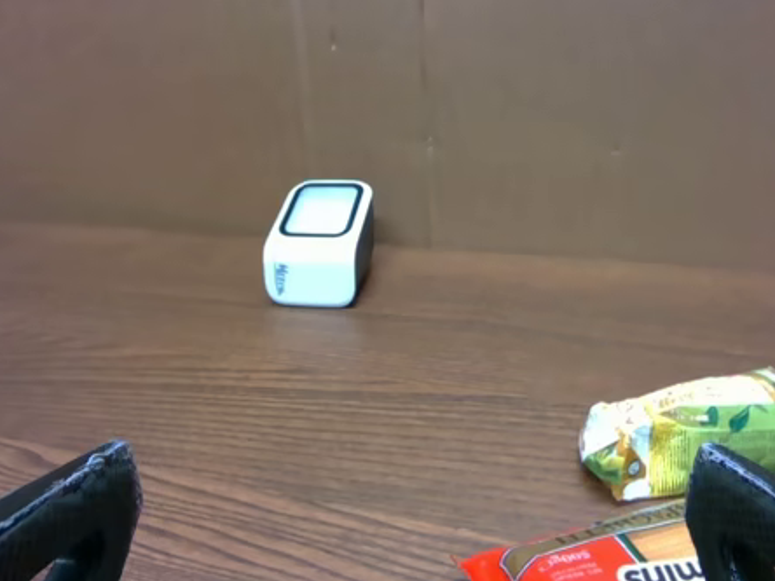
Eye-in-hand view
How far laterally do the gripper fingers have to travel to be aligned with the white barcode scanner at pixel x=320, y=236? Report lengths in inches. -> left: 3.4 inches
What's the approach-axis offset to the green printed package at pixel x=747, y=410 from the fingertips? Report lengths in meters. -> 0.180 meters
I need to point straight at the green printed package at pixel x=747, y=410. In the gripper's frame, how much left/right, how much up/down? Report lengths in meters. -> right: 0.186 meters; down: 0.131 meters
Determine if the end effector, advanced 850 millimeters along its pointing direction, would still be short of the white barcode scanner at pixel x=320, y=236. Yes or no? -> no
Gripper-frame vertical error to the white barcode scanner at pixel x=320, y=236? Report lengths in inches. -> down: 4.9 inches
